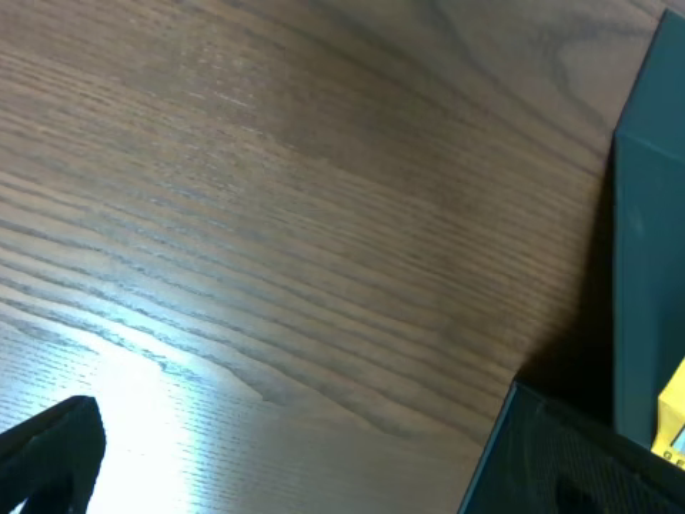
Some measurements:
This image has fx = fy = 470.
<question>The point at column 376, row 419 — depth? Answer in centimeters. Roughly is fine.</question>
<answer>The point at column 376, row 419 sits about 29 cm away.</answer>
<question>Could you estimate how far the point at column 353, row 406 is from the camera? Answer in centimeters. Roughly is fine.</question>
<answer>Looks like 28 cm.</answer>
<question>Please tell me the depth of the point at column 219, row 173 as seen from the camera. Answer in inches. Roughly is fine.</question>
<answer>Maybe 10 in.</answer>
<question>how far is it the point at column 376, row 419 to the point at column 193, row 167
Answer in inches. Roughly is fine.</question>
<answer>Straight line: 7 in.</answer>
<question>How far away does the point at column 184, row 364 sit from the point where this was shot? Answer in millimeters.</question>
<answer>About 258 mm.</answer>
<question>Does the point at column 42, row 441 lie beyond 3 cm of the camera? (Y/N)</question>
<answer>Y</answer>
